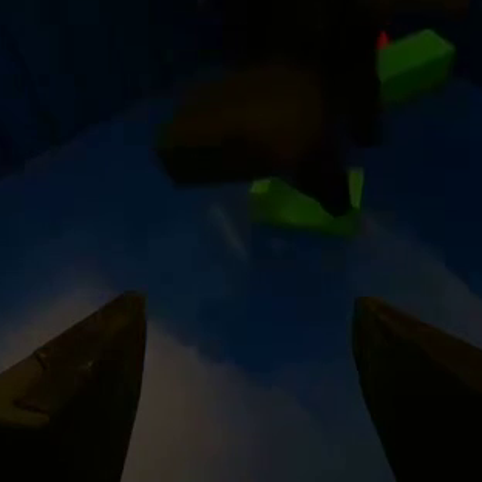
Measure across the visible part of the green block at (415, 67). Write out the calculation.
Real span ~ 3.9 cm
Endpoints: (405, 39), (424, 91)
Span in pixels = sqrt((424 - 405)**2 + (91 - 39)**2) = 55 px
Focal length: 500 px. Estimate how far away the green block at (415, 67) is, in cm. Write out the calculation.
Depth = focal length * real span / span in pixels = 500 * 3.9 / 55 = 35.5 cm
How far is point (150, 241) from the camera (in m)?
0.31
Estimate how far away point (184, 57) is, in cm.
37.9
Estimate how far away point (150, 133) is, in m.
0.36
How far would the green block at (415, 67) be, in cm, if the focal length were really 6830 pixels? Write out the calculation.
Depth = focal length * real span / span in pixels = 6830 * 3.9 / 55 = 484.3 cm
